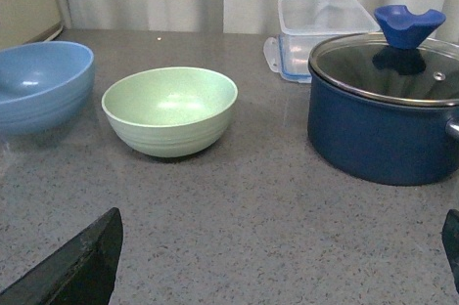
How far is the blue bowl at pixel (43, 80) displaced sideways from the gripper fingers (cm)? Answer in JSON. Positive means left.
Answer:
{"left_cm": 24.0}
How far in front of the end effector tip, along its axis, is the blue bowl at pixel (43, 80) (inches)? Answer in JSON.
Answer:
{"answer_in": 13.4}
